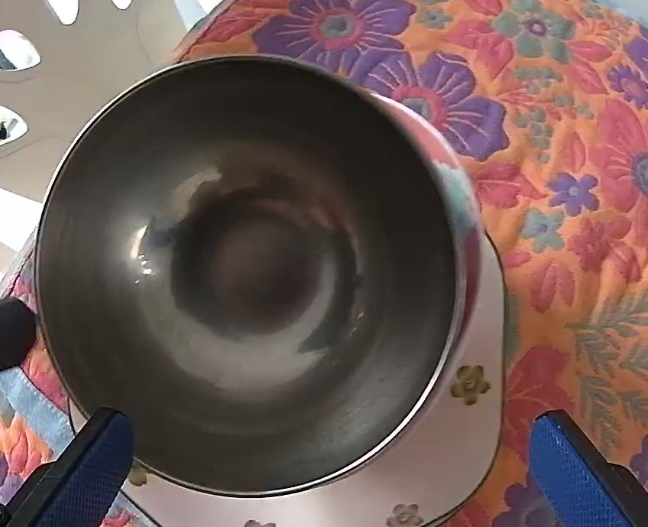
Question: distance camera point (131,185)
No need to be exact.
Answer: From the viewpoint of this photo, point (131,185) is 5 inches away.

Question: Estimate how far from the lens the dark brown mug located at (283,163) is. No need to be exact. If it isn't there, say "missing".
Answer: missing

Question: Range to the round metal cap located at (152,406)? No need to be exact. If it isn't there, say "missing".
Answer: missing

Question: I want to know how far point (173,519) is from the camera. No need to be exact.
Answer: Seen from the camera, point (173,519) lies at a depth of 6 inches.

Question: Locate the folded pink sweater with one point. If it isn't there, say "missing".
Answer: missing

